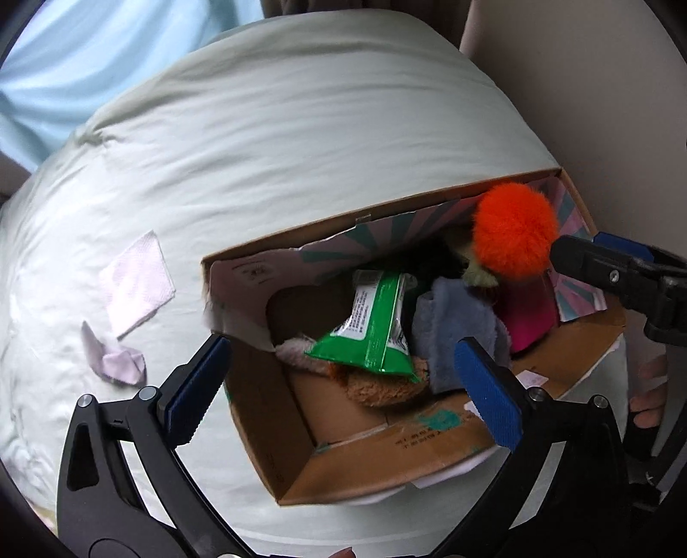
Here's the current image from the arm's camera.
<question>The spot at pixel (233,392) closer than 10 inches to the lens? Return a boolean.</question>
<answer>True</answer>
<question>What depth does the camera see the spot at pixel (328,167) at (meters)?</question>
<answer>0.286 meters</answer>
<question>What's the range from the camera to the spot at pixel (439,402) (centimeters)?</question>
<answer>19.5 centimeters</answer>
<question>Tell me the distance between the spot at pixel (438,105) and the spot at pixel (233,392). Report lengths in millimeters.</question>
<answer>406 millimeters</answer>
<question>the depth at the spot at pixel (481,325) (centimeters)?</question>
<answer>16.7 centimeters</answer>
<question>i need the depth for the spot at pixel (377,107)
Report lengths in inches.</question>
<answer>12.3 inches</answer>
